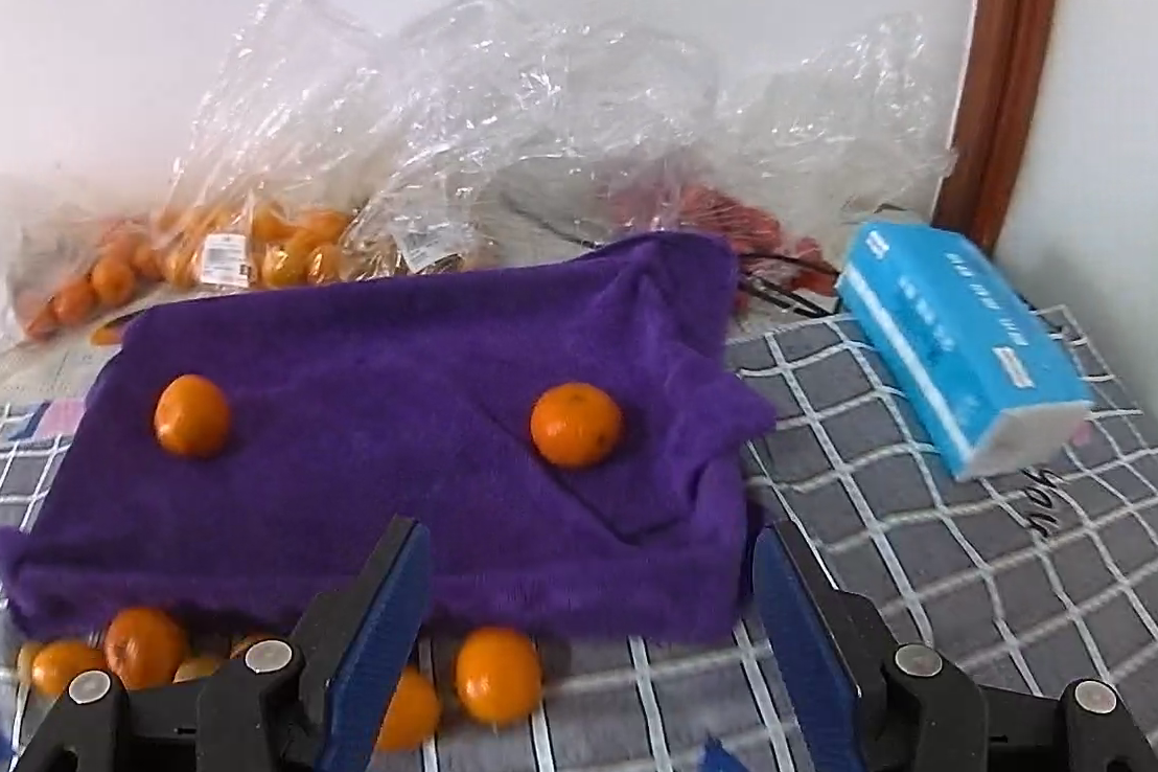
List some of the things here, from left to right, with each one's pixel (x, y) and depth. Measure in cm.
- orange fruit: [75, 301]; 38.7 cm
- orange fruit: [113, 281]; 40.3 cm
- orange fruit: [144, 648]; 19.1 cm
- orange fruit: [144, 257]; 42.5 cm
- orange fruit: [179, 263]; 41.7 cm
- orange fruit: [192, 415]; 28.0 cm
- orange fruit: [270, 224]; 40.1 cm
- orange fruit: [284, 263]; 39.5 cm
- orange fruit: [314, 226]; 41.7 cm
- orange fruit: [325, 265]; 41.2 cm
- orange fruit: [412, 717]; 19.5 cm
- orange fruit: [499, 681]; 20.3 cm
- orange fruit: [573, 425]; 28.6 cm
- blue tissue pack: [989, 384]; 26.2 cm

